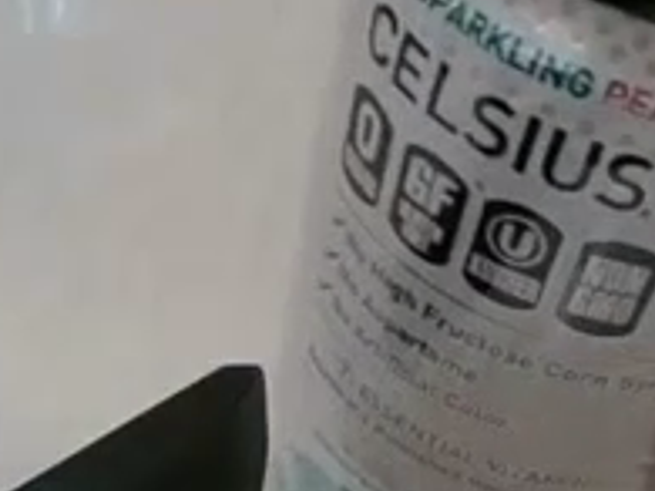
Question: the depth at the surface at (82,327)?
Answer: 0.249 m

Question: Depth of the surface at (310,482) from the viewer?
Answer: 0.122 m

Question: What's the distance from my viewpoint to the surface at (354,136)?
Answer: 0.096 m

